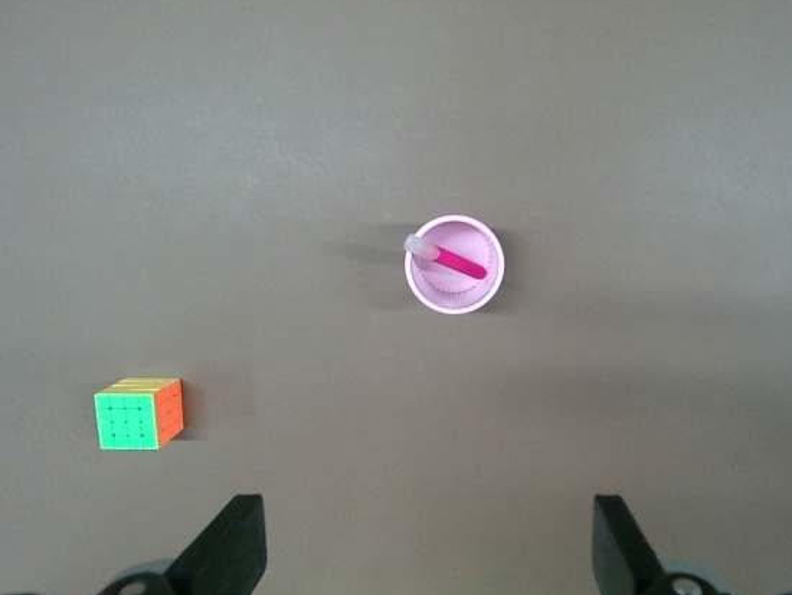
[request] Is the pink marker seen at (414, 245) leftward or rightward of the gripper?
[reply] left
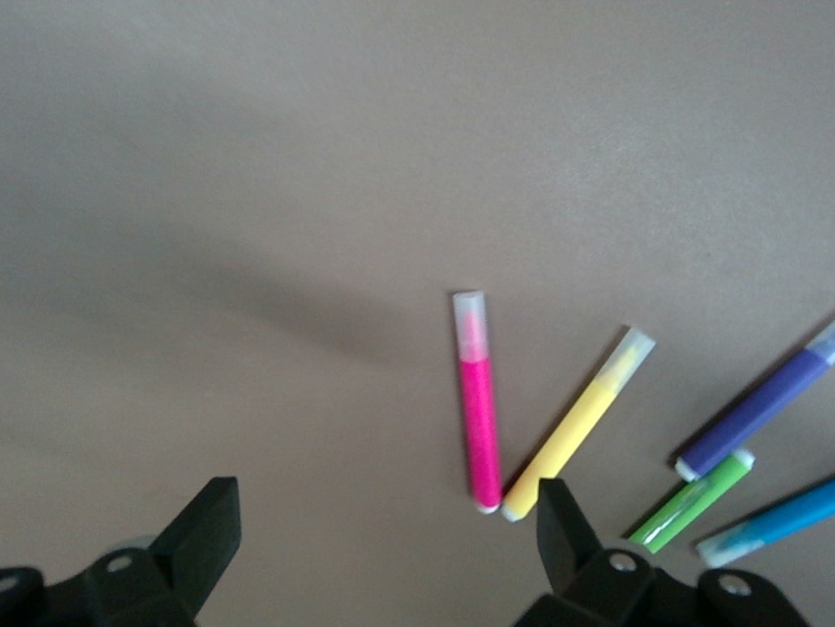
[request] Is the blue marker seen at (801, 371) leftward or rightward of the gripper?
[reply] right
